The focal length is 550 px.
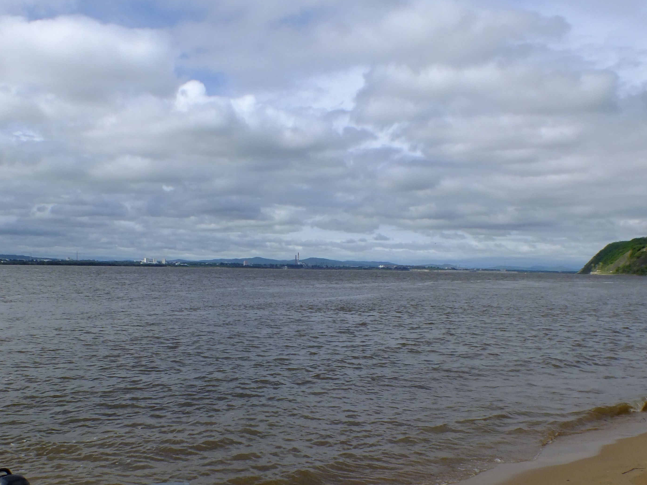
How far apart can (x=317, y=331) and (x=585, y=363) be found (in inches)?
438

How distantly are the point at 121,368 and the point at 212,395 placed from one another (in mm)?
4249

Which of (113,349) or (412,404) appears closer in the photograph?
(412,404)

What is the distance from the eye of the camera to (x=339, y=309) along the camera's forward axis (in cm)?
3689

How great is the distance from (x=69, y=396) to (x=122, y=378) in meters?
2.00

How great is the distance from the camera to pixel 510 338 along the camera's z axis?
2299 centimetres

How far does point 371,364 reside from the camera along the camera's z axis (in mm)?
16416

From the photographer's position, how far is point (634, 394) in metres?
13.3

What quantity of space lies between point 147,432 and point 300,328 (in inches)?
628

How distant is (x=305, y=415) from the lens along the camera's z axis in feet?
36.1

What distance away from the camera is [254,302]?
41979mm

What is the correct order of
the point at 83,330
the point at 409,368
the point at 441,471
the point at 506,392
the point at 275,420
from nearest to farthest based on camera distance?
1. the point at 441,471
2. the point at 275,420
3. the point at 506,392
4. the point at 409,368
5. the point at 83,330

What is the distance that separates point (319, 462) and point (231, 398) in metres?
4.24

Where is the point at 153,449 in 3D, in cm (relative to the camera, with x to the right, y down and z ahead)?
(-296, 362, 897)

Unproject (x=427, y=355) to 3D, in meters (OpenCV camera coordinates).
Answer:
(3.45, 3.86, 18.20)

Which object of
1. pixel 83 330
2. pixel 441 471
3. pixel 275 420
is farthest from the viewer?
pixel 83 330

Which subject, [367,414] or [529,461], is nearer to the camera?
[529,461]

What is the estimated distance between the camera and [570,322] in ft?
98.5

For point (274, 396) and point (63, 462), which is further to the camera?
point (274, 396)

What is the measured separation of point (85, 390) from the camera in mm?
12623

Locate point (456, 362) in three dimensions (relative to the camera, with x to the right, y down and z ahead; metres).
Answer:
(4.09, 3.81, 16.88)

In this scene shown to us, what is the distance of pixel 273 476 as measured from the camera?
7939 millimetres

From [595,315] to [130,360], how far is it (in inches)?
1149
